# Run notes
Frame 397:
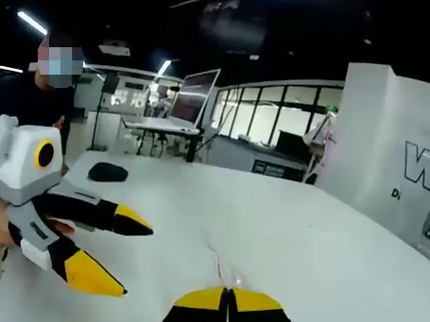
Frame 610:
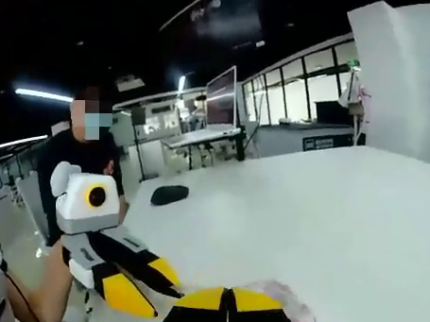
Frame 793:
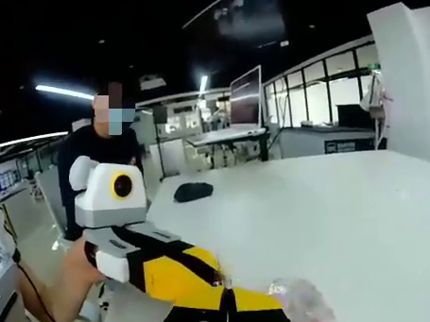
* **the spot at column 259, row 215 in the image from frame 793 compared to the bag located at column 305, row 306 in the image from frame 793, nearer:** The bag located at column 305, row 306 in the image from frame 793
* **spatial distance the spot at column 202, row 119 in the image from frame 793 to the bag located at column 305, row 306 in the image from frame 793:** 5252 millimeters
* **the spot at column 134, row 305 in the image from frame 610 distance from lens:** 107 millimeters
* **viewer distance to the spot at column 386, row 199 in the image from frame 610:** 323 millimeters
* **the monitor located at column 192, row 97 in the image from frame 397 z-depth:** 821 millimeters
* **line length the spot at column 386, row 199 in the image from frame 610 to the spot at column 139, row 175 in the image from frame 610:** 3997 millimeters
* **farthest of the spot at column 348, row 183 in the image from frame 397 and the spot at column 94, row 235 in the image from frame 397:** The spot at column 348, row 183 in the image from frame 397
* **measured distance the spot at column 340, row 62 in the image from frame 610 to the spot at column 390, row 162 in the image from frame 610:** 3528 millimeters
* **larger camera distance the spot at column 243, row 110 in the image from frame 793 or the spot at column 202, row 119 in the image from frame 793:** The spot at column 202, row 119 in the image from frame 793
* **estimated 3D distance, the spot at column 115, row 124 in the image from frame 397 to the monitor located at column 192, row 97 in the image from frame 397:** 3167 millimeters
